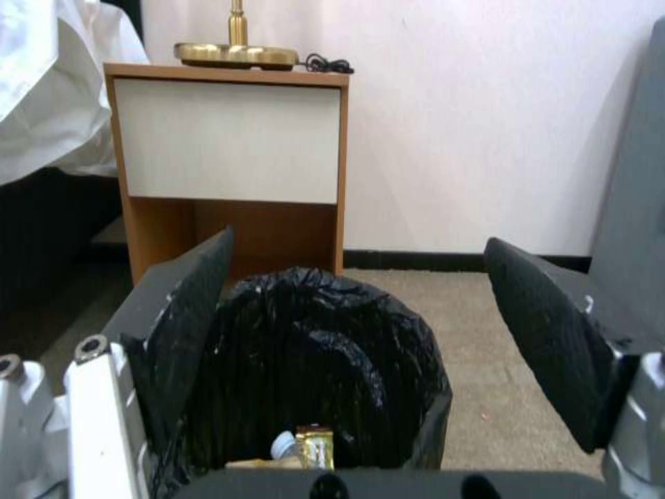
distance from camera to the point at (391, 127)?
Looks like 0.958 m.

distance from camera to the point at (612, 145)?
Looks like 0.993 m.

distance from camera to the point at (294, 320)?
Looks like 0.433 m.

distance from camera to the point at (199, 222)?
Looks like 0.918 m.

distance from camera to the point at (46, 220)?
Looks like 0.535 m.

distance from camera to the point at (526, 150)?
Looks like 0.990 m.

